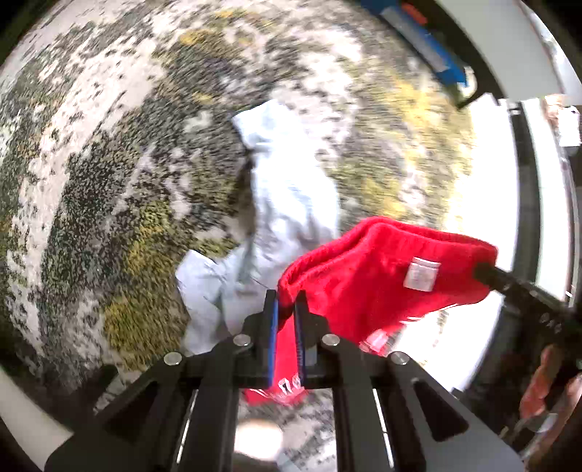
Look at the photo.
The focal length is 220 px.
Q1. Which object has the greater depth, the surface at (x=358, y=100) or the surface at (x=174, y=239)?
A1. surface at (x=358, y=100)

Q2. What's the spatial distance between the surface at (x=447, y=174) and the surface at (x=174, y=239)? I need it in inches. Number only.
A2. 22.3

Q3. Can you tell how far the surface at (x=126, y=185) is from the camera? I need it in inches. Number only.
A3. 8.6

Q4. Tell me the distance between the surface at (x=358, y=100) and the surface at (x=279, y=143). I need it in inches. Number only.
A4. 7.9

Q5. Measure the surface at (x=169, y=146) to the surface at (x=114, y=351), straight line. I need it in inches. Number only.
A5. 11.4

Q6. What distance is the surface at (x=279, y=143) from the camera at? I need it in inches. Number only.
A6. 9.6

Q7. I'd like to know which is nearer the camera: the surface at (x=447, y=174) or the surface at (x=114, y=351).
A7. surface at (x=114, y=351)

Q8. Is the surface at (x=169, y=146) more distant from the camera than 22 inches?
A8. No

